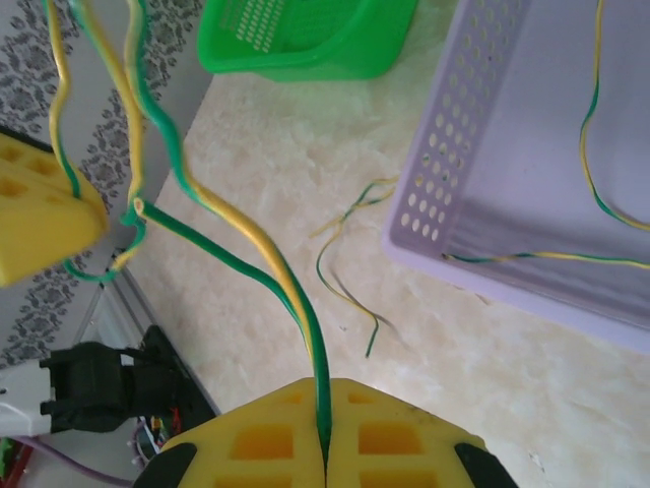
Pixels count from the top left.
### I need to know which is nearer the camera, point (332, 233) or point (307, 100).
point (332, 233)

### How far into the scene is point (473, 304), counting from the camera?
30.6cm

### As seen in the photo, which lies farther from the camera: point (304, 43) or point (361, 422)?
point (304, 43)

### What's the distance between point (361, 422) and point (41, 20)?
67.1cm

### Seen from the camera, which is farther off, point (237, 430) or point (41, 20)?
point (41, 20)

